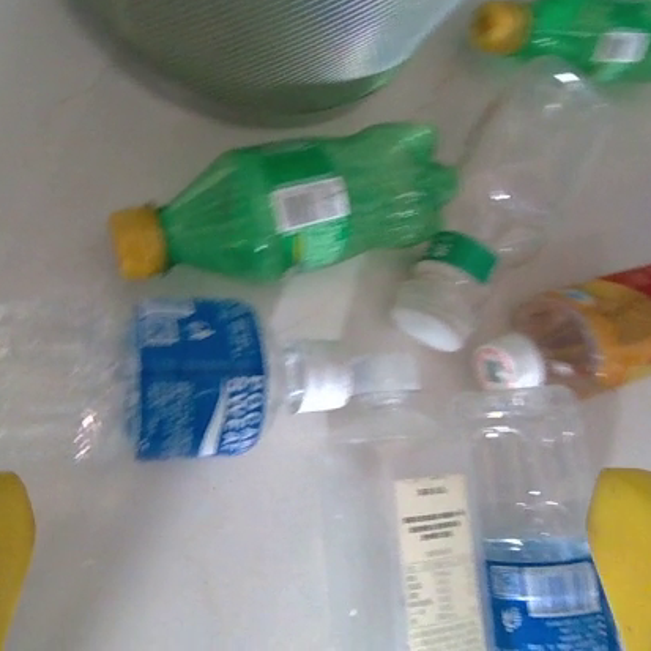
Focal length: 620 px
Starting from the middle of the photo, should the arm slide left or right to touch the yellow cap at (134, 229)?
A: left
B: right

A

If both sat the same distance from one lamp, which of the green bottle at (275, 208) or the yellow cap at (134, 229) would cast the larger shadow?
A: the green bottle
B: the yellow cap

A

In a smallest-to-largest lineup, would putting the yellow cap at (134, 229) after the green bottle at (275, 208) be a mistake?
A: yes
B: no

A

